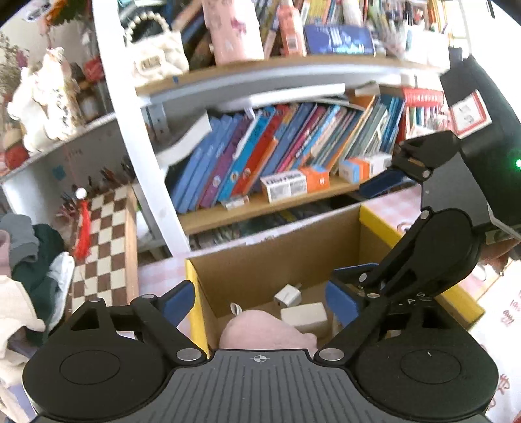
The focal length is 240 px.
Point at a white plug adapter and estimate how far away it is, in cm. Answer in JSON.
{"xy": [288, 295], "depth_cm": 31.6}
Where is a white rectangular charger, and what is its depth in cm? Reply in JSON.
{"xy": [304, 316], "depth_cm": 26.8}
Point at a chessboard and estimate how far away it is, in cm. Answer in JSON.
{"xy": [104, 240], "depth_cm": 37.5}
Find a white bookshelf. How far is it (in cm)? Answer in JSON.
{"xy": [270, 162], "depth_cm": 52.7}
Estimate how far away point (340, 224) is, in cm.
30.8
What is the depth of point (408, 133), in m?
0.57
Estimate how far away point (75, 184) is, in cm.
59.6
